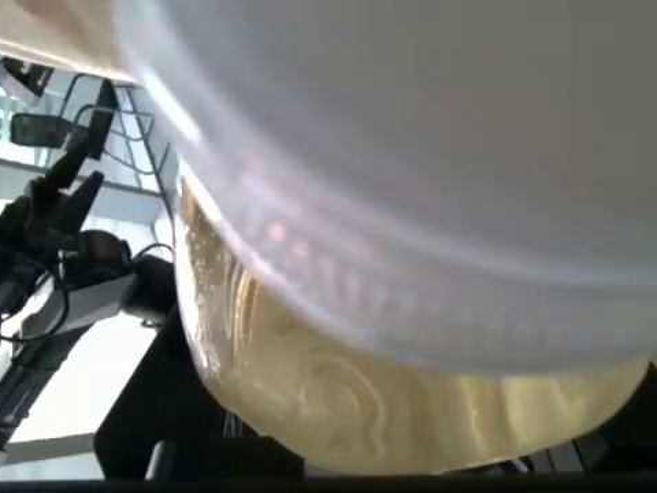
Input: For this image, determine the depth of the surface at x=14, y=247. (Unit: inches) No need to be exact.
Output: 25 inches
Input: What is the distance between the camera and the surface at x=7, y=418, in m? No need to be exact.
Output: 0.69 metres
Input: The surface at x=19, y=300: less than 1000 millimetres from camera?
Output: yes
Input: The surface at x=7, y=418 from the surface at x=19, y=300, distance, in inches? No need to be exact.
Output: 8 inches
